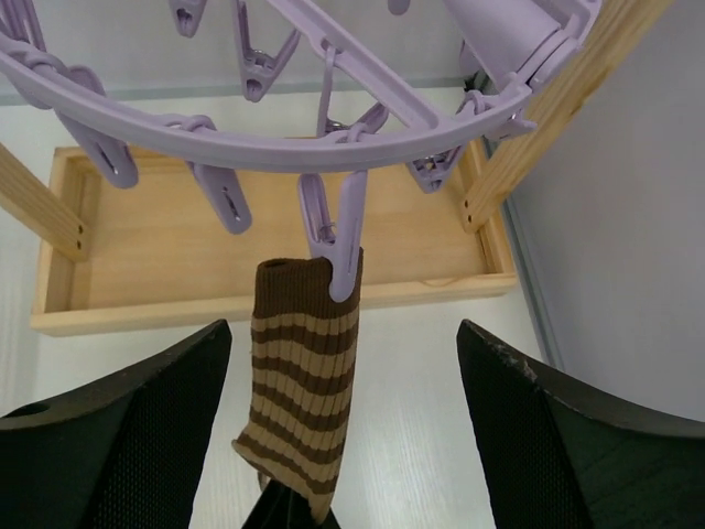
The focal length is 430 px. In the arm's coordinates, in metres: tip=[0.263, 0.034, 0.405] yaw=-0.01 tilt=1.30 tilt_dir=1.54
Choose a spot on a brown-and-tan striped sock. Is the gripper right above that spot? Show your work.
Brown-and-tan striped sock: pixel (304, 333)
Spot straight below the gripper: (332, 371)
Error right in the picture ≈ -0.014 m
Error up in the picture ≈ 0.017 m
Picture right, in the arm's axes = (cos(yaw), sin(yaw)) = (cos(-0.01), sin(-0.01)) = (1.000, -0.010)
Picture up, in the arm's axes = (-sin(yaw), cos(yaw)) = (0.010, 1.000)
Move = error right × picture right + error up × picture up = -0.014 × (1.000, -0.010) + 0.017 × (0.010, 1.000) = (-0.014, 0.017) m
Target = tip + move = (0.263, 0.034) + (-0.014, 0.017) = (0.249, 0.051) m
Distance to move = √((-0.014)² + 0.017²) = 0.022 m
Lined up (within 0.02 m)? 0.022 ≥ 0.02, so no
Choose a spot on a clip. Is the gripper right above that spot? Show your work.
Clip: pixel (260, 68)
Spot straight below the gripper: (332, 371)
Error right in the picture ≈ -0.047 m
Error up in the picture ≈ 0.167 m
Picture right, in the arm's axes = (cos(yaw), sin(yaw)) = (cos(-0.01), sin(-0.01)) = (1.000, -0.010)
Picture up, in the arm's axes = (-sin(yaw), cos(yaw)) = (0.010, 1.000)
Move = error right × picture right + error up × picture up = -0.047 × (1.000, -0.010) + 0.167 × (0.010, 1.000) = (-0.045, 0.167) m
Target = tip + move = (0.263, 0.034) + (-0.045, 0.167) = (0.218, 0.201) m
Distance to move = √((-0.045)² + 0.167²) = 0.173 m
Lined up (within 0.02 m)? 0.173 ≥ 0.02, so no
